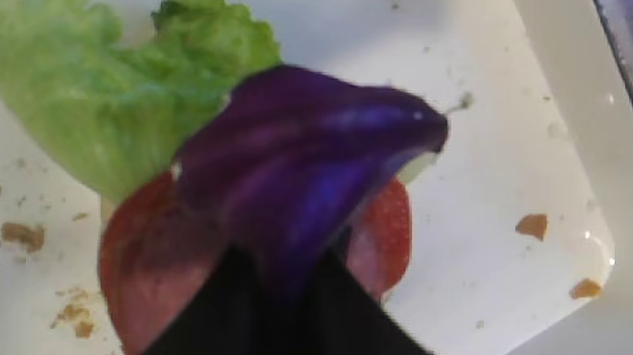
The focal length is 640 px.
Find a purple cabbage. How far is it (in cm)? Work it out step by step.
Pixel: (305, 142)
Opposite edges: (226, 233), (370, 87)
Apparent size = √((370 - 226)² + (233 - 87)²) = 205 px
True size ≈ 3.7 cm
Depth = focal length · true size / apparent size = 640 · 3.7 / 205 = 11.6 cm
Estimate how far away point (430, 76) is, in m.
0.193
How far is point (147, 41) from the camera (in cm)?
17.3
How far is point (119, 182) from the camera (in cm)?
14.7
